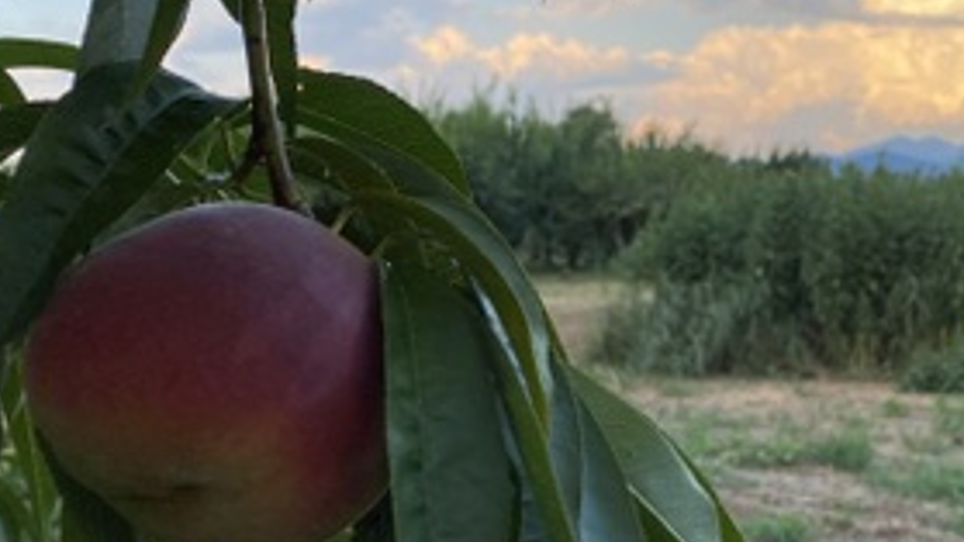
[request] What's the distance from my viewpoint to the green leaf @ x=25, y=271?
[reply] about 47.5cm
[request] What is the distance between the peach @ x=219, y=381 and the green leaf @ x=25, y=271, measured point to point?
[reply] about 4.2cm
[request] The peach @ x=219, y=381 — depth?
[reply] about 47.9cm
[request] Need depth of the surface at x=129, y=105 from the camera.
[reply] about 47.6cm
[request] What is the depth value of the surface at x=440, y=474?
[reply] about 46.8cm
[request] Depth reading at the surface at x=447, y=523?
[reply] about 46.7cm
[request] What's the camera's distance to the surface at x=274, y=436?
[reply] about 47.8cm
[request] Find the distance between the surface at x=440, y=474 and the surface at x=447, y=523.
[reply] about 0.9cm
